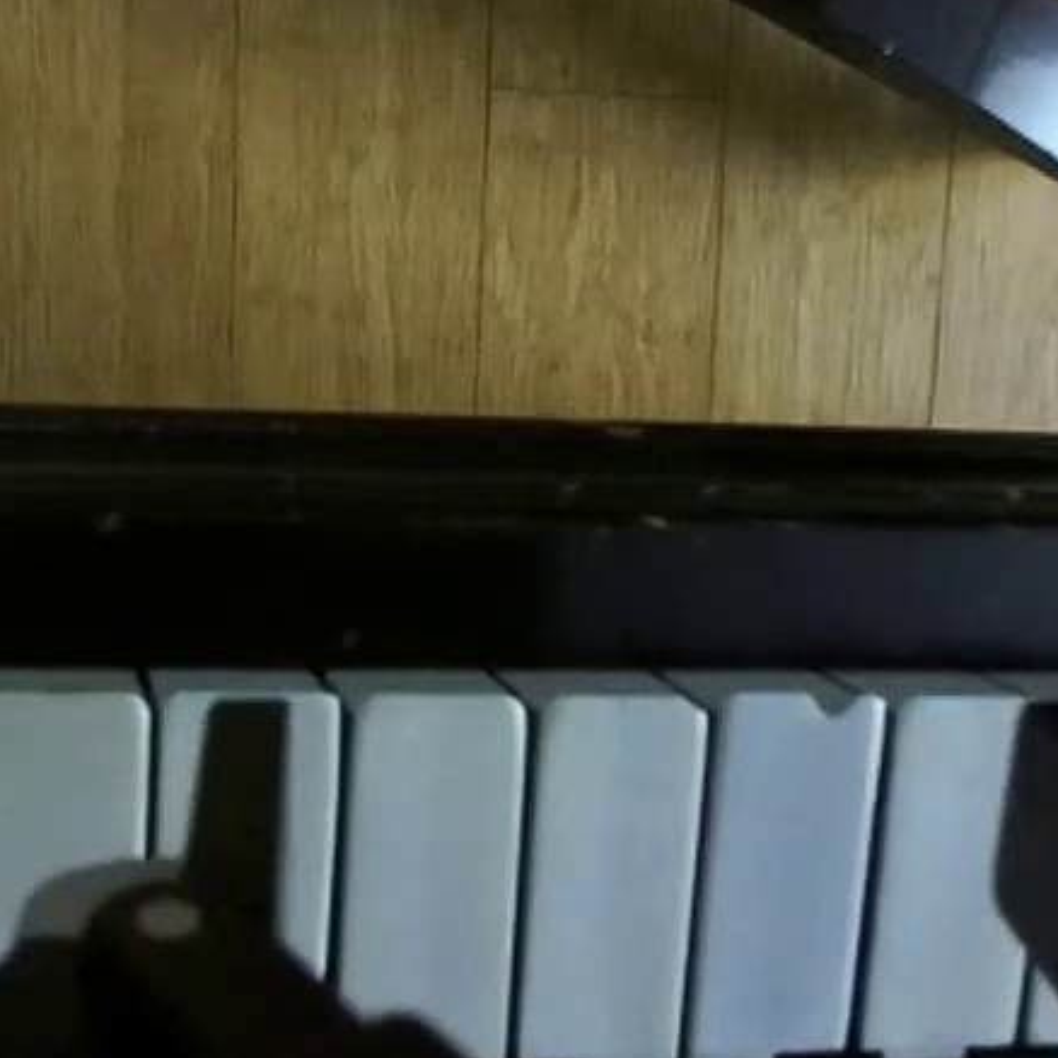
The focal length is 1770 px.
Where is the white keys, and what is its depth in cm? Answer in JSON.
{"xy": [607, 834], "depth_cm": 21.9}
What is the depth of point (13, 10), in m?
0.900
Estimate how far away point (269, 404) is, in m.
0.951
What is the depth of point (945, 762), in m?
0.226
